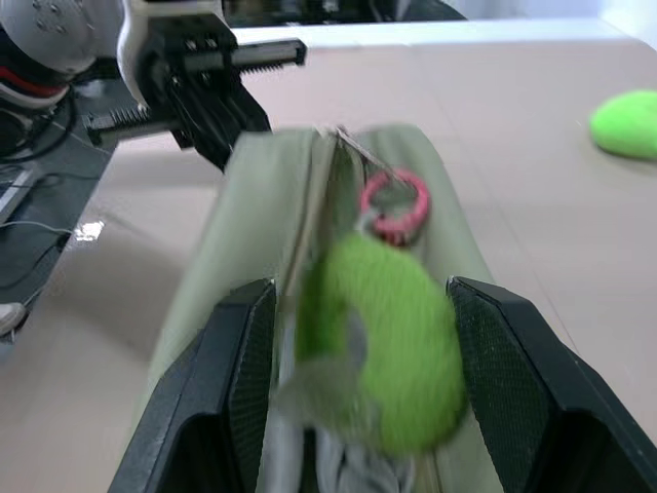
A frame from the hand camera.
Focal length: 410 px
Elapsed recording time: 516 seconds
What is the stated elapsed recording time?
516 seconds
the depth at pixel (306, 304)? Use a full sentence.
From the lens, pixel (306, 304) is about 4.6 inches away.
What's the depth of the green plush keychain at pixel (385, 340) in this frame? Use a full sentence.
The camera depth at the green plush keychain at pixel (385, 340) is 3.8 inches.
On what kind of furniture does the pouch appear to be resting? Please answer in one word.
Table
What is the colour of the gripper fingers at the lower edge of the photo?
Black
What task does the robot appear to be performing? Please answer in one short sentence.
The robot appears to be handling a soft pouch and a fuzzy item.
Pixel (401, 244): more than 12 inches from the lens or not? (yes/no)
No
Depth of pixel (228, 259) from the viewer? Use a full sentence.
The distance from the camera to pixel (228, 259) is 4.4 inches.
